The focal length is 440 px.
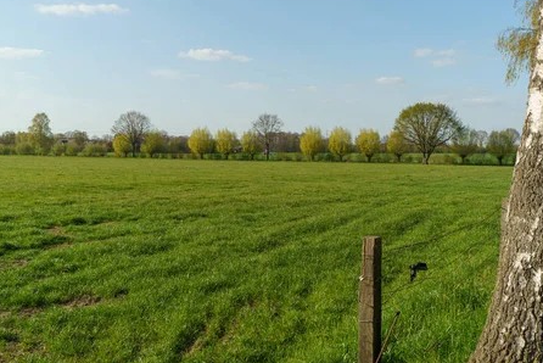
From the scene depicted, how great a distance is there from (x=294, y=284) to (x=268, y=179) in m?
29.4

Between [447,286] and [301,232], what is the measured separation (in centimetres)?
734

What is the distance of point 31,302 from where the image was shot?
7990mm

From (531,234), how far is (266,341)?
4.35 m

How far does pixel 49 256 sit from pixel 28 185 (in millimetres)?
18902

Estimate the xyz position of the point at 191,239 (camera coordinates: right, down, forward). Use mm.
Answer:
(-2387, 1729, 13280)

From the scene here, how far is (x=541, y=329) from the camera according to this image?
3184 mm

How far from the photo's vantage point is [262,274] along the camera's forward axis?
9779 millimetres

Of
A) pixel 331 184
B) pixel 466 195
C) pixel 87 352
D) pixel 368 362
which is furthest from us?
pixel 331 184

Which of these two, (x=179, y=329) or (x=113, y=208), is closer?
(x=179, y=329)

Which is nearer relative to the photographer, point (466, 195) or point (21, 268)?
point (21, 268)

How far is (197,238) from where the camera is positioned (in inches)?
527

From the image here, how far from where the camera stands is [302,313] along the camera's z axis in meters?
7.52

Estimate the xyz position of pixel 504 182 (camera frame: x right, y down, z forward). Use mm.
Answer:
(21237, 47, 39338)

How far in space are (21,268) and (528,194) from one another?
10253 millimetres

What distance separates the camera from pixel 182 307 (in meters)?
7.73

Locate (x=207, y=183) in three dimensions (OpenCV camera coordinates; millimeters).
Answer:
(-4799, 121, 33157)

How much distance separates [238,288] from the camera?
28.8 feet

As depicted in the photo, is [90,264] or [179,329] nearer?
[179,329]

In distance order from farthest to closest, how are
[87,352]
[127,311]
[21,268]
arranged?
1. [21,268]
2. [127,311]
3. [87,352]

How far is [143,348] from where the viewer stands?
626cm

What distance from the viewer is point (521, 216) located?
3.19 m

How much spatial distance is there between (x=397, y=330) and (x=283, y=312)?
2362 mm
